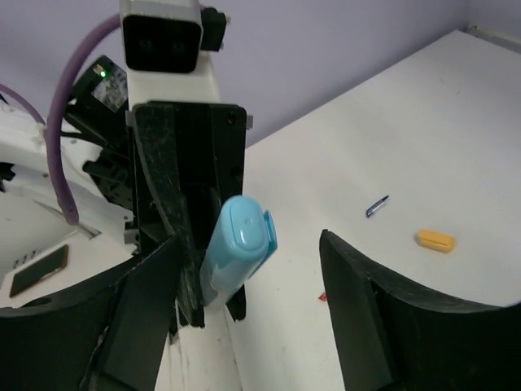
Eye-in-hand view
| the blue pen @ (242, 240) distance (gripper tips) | 4.2 cm |
